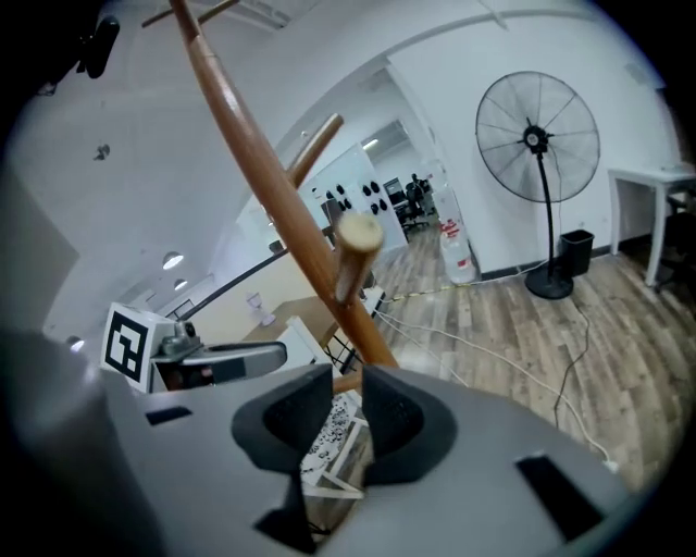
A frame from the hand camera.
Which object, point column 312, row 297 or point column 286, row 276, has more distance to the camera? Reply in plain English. Of the two, point column 312, row 297 and point column 286, row 276, the farther is point column 286, row 276.
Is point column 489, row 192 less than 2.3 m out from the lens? Yes
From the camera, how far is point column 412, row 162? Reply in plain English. The estimated depth of point column 412, row 162 from the camera is 5.136 m.
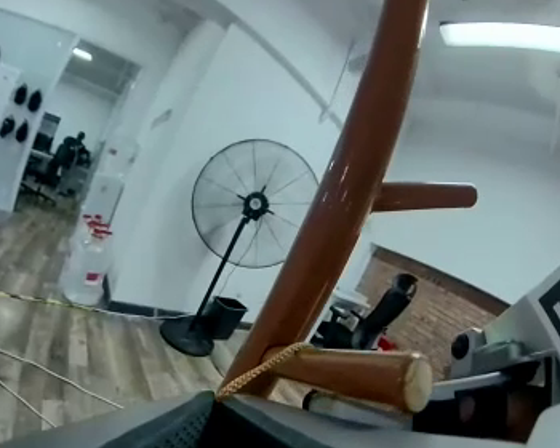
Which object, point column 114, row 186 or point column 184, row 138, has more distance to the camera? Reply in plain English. Of the two, point column 114, row 186 and point column 184, row 138, the farther is point column 114, row 186.
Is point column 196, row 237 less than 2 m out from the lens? Yes
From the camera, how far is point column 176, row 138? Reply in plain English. The estimated depth of point column 176, row 138 from the camera is 1.391 m.
